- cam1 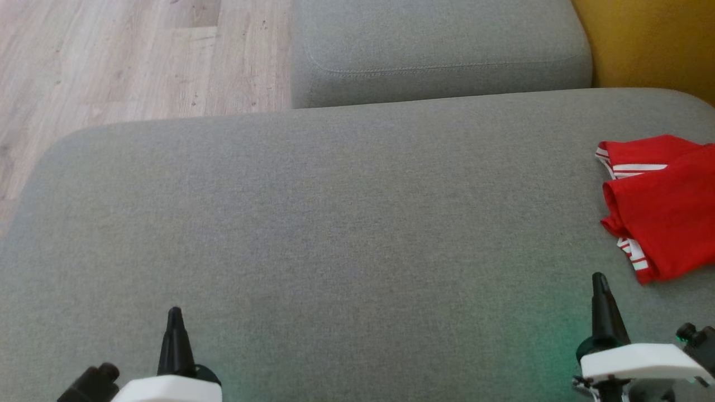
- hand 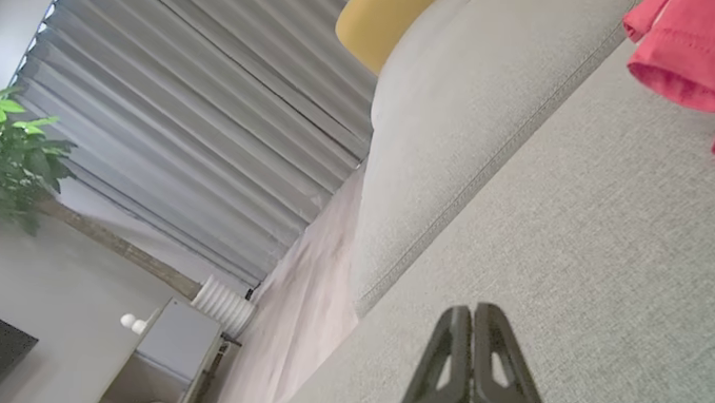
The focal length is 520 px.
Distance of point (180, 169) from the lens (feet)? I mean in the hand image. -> 13.1 feet
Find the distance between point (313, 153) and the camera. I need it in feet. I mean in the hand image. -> 12.7 feet
